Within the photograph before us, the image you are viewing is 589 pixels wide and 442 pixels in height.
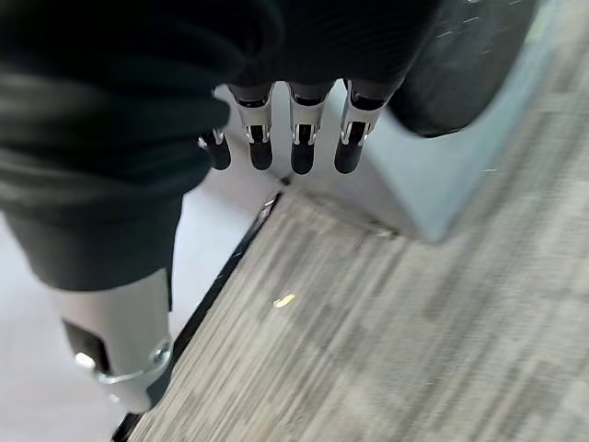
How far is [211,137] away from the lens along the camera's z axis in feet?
0.468

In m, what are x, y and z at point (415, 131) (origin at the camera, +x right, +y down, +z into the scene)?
(0.196, -0.151, 0.421)

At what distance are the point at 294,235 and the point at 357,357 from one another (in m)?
0.399

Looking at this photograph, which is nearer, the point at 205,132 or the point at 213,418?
the point at 205,132

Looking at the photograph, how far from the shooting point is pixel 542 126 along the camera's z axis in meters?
0.601

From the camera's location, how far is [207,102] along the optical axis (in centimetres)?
6.4

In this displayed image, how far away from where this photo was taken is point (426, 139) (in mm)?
454

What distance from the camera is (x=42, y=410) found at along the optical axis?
92.3 centimetres

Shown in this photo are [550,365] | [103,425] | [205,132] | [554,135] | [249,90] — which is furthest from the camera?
[103,425]

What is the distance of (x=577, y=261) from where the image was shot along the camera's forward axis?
0.495 meters

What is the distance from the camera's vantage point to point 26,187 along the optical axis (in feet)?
0.176

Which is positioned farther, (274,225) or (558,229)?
(274,225)

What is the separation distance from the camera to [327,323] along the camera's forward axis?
74.6 cm

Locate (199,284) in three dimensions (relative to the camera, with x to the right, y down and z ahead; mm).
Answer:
(-275, 166, 998)

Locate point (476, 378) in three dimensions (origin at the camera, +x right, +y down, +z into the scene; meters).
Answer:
(0.353, 0.257, 0.523)

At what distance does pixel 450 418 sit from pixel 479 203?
0.425 metres

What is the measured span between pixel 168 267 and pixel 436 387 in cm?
64.2

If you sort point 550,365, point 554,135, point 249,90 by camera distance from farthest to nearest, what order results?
point 554,135, point 550,365, point 249,90

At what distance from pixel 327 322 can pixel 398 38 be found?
73.3 cm

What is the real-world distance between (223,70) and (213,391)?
99.4cm

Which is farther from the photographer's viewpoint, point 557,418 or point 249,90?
point 557,418

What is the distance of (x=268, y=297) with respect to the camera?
89.5 centimetres

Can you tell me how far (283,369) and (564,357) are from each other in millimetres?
572
